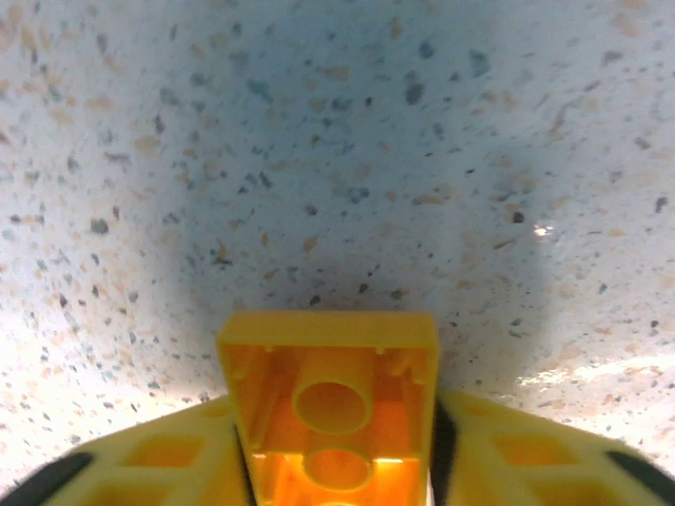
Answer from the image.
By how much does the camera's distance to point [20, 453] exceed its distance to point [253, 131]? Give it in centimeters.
about 5.1 cm
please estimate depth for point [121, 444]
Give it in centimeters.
about 6.5 cm
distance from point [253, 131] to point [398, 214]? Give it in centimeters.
about 2.8 cm
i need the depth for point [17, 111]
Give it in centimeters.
about 6.9 cm
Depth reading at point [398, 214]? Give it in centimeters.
about 7.1 cm
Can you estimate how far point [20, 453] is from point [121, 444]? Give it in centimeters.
about 8.3 cm
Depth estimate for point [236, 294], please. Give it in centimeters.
about 8.3 cm
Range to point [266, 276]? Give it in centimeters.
about 8.0 cm
